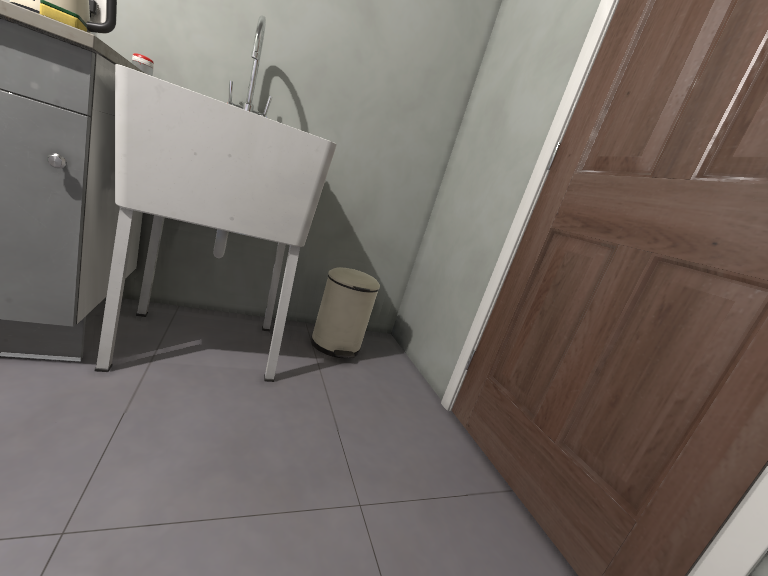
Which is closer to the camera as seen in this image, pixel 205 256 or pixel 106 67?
pixel 106 67

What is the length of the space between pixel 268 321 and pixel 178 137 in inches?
35.46

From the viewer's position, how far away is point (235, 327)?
155.8 cm

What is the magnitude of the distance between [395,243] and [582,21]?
1.142 m

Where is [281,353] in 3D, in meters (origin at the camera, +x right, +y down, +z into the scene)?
(-0.442, 0.282, 1.463)

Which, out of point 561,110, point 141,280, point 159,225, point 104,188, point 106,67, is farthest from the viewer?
point 141,280

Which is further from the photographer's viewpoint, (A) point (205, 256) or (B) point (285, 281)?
(A) point (205, 256)

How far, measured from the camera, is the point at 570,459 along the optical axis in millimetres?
933

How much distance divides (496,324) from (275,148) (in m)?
0.957

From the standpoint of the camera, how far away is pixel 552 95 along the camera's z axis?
1219 millimetres

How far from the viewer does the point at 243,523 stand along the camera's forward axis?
74.7cm

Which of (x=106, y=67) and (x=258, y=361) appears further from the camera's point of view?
(x=258, y=361)

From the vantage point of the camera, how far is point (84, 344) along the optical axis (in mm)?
1143

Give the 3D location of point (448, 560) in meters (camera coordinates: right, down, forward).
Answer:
(0.153, 0.648, 0.807)

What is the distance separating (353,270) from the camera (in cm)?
160.3

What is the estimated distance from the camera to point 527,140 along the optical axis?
1.293m

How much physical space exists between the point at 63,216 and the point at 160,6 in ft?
2.952

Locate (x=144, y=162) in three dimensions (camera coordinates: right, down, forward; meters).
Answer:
(-0.626, -0.328, 0.887)

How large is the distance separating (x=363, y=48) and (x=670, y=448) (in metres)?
1.737

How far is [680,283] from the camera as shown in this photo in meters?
0.779

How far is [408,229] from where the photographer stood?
185.0 centimetres

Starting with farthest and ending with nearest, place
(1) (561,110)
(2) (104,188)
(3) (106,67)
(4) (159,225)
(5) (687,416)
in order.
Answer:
(4) (159,225), (1) (561,110), (2) (104,188), (3) (106,67), (5) (687,416)

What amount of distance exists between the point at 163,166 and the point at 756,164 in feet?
4.498
